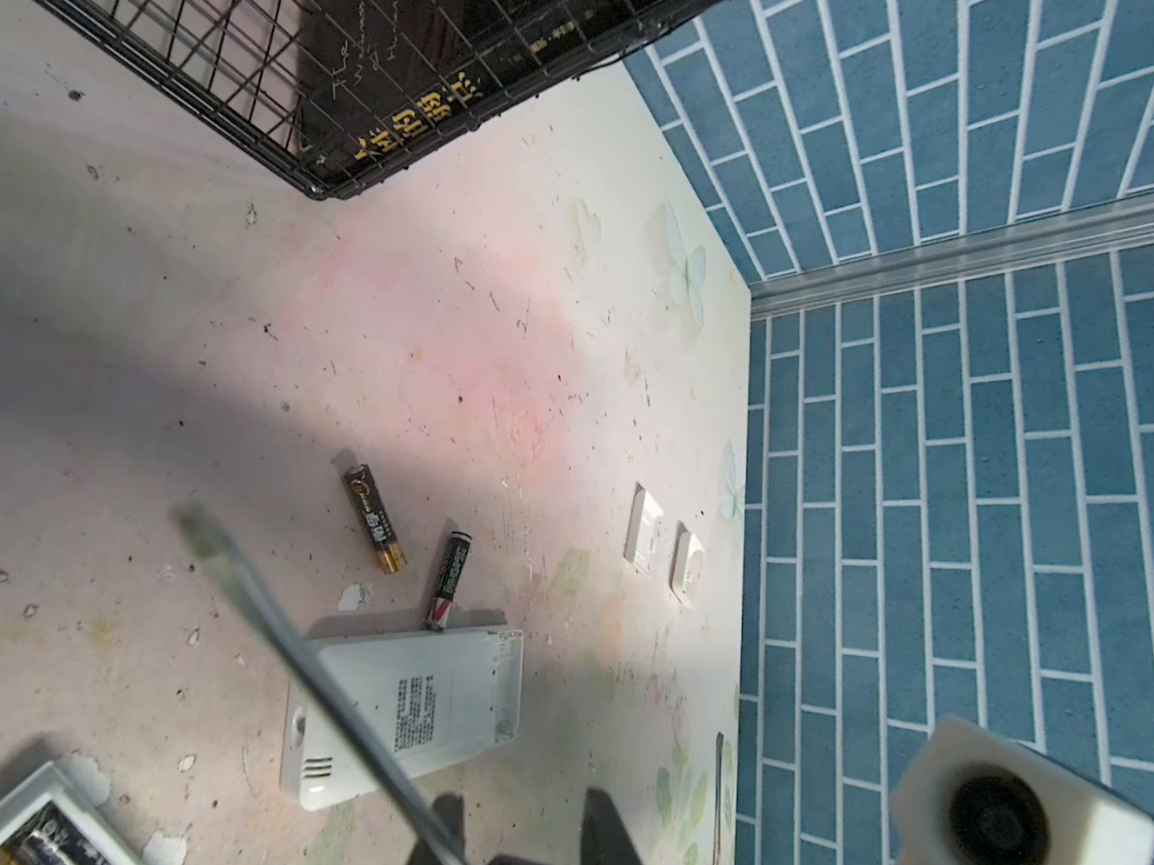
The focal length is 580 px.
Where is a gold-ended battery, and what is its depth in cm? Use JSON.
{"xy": [362, 487], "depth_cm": 23.3}
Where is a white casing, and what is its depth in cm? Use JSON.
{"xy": [431, 686], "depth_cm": 24.6}
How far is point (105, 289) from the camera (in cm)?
17.1
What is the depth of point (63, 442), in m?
0.161
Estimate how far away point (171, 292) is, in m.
0.185
